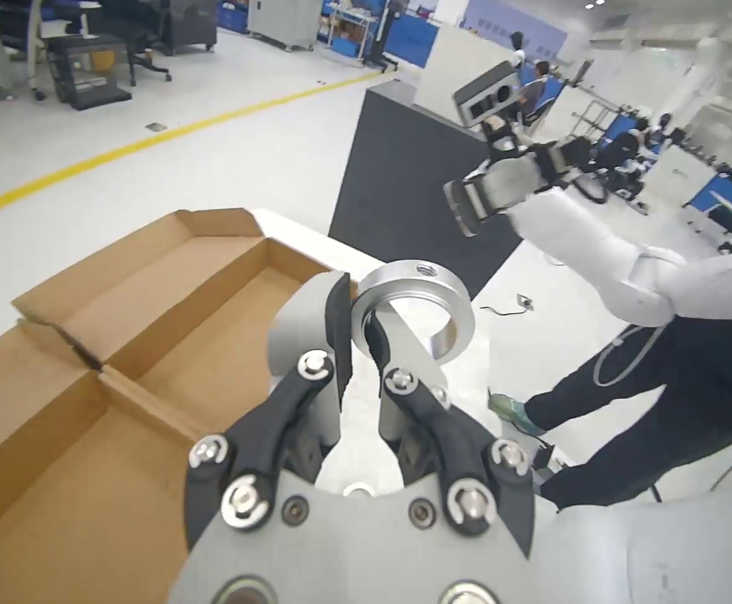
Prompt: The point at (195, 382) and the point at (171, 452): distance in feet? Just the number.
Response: 0.3

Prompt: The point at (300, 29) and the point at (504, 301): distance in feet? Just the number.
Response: 18.0

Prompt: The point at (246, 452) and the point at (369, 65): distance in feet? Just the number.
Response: 23.1

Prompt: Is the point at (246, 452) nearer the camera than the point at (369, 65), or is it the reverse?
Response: point at (246, 452)

